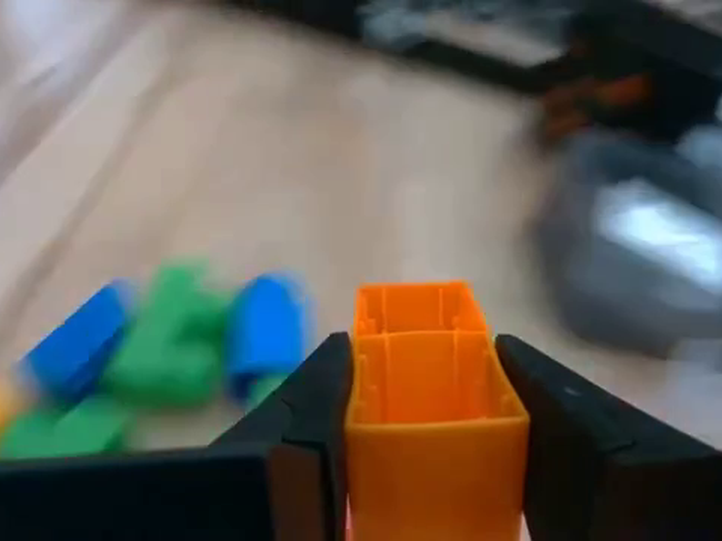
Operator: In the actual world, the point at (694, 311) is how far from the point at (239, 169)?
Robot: approximately 0.299 m
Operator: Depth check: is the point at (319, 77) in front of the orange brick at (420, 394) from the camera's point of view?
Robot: no
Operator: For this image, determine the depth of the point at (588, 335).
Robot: approximately 0.307 m
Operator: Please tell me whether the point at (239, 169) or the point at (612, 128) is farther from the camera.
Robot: the point at (612, 128)
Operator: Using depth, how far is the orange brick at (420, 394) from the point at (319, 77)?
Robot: approximately 0.397 m
